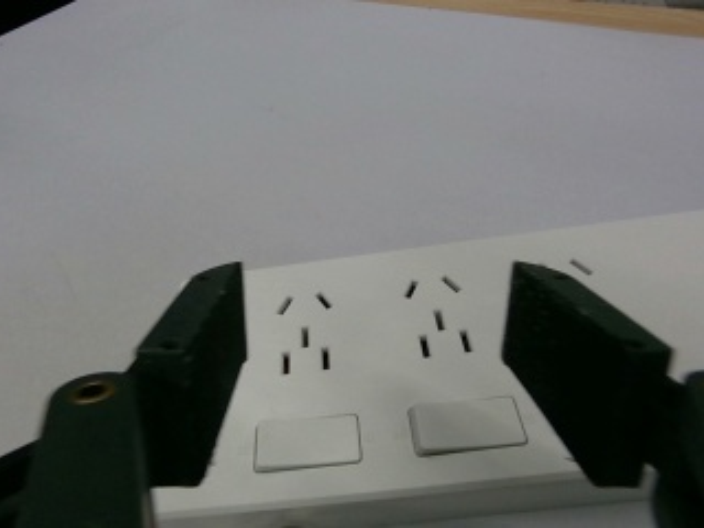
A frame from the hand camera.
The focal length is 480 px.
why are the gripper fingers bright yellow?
They aren't yellow, the gripper fingers are black.
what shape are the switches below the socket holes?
rectangular with slightly rounded corners
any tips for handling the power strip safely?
Grip it by the outer casing and keep the metal parts of the gripper out of the socket slots.
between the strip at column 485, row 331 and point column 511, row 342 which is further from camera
strip at column 485, row 331
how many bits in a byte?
8 bits
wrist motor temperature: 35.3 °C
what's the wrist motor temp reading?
The wrist motor temperature reads 35.3 °C.
